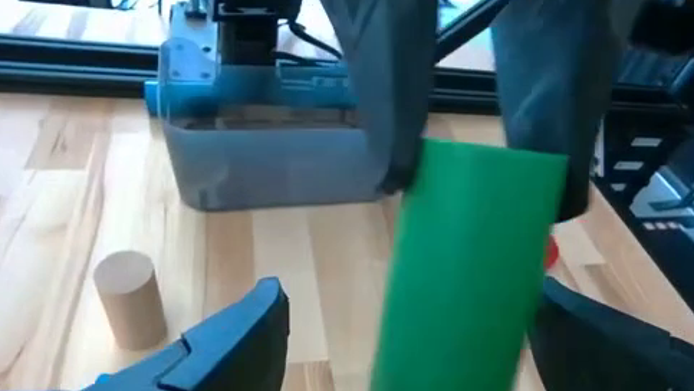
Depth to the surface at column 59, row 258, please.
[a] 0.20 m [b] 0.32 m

b

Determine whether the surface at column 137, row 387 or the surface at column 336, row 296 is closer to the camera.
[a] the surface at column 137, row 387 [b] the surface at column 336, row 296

a

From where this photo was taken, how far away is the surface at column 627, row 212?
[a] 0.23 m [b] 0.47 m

b

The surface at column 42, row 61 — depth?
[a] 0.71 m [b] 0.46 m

b

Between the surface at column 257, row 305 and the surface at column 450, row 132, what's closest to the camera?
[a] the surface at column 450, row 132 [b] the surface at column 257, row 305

b

